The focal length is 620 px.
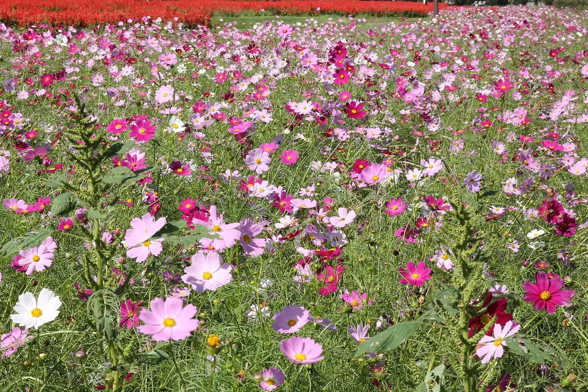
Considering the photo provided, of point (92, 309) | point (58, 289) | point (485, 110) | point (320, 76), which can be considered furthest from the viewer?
point (485, 110)

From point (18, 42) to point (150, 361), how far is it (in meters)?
5.15

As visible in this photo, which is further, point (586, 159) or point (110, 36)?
point (110, 36)

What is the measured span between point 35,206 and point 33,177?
30.6 inches

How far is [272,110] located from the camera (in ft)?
12.1

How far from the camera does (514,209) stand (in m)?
2.45

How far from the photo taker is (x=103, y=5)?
1367 centimetres

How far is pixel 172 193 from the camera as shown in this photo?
8.92 feet

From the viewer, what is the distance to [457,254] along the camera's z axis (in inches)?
41.1

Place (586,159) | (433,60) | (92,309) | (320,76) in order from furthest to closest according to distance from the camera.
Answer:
1. (433,60)
2. (320,76)
3. (586,159)
4. (92,309)

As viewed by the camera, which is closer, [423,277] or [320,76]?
[423,277]

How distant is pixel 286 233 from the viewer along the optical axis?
2.04 metres

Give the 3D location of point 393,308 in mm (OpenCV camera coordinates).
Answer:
(281, 319, 1820)

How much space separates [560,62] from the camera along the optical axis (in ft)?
23.5

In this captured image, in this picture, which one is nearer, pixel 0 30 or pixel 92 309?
pixel 92 309

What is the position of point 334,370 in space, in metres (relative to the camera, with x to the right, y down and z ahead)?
(0.10, 0.43, 1.57)

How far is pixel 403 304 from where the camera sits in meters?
1.75

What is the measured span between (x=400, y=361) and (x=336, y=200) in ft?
2.58

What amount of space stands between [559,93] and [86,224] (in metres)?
4.33

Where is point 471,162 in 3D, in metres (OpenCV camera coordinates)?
(0.95, -0.18, 3.47)

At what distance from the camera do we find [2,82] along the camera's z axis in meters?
4.94

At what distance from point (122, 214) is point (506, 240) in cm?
140

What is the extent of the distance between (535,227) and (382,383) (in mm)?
1192
